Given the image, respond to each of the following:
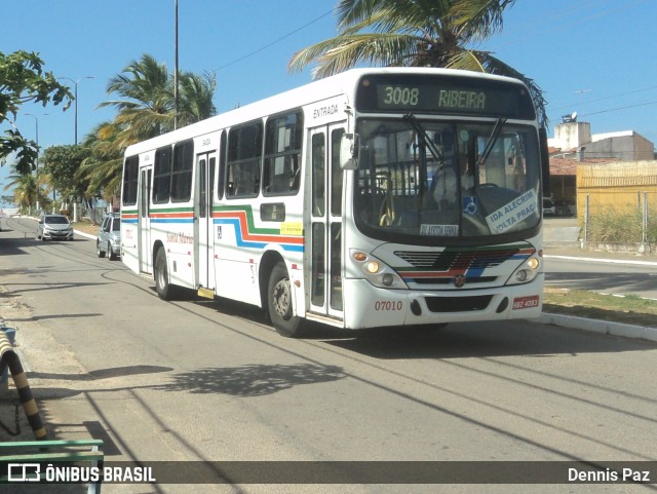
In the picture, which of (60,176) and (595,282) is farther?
(60,176)

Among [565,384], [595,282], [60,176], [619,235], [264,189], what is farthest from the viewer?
[60,176]

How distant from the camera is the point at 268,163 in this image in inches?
471

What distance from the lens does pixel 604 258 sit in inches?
1106

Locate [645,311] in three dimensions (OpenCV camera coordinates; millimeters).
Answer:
(4894, 1000, 13211)

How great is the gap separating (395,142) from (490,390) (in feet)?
10.4

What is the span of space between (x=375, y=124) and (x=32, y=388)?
4.67m

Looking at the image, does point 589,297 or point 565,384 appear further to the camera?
point 589,297

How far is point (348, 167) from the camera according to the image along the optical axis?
9.37 meters

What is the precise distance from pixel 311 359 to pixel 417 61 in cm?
870

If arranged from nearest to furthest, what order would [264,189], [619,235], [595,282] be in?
[264,189] → [595,282] → [619,235]

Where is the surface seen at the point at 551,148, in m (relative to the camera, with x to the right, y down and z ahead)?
(19.20, -8.47, 73.50)

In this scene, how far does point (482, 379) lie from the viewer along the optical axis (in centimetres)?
878

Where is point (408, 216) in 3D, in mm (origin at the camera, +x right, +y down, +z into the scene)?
(909, -352, 9766)

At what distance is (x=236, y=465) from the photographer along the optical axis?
19.7ft

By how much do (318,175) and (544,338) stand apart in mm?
3856

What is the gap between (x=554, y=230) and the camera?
37.2m

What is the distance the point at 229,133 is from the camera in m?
13.5

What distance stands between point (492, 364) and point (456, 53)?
8438 millimetres

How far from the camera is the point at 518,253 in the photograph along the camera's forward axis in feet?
33.6

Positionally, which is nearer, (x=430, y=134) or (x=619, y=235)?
(x=430, y=134)

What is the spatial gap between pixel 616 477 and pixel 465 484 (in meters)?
1.00

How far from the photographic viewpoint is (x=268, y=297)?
39.5ft
